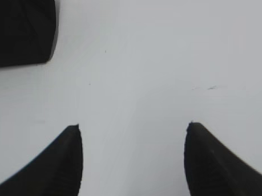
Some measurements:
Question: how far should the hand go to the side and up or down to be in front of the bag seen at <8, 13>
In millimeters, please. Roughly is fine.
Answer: left: 157 and up: 11

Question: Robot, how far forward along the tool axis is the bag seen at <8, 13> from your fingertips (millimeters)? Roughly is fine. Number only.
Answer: 274

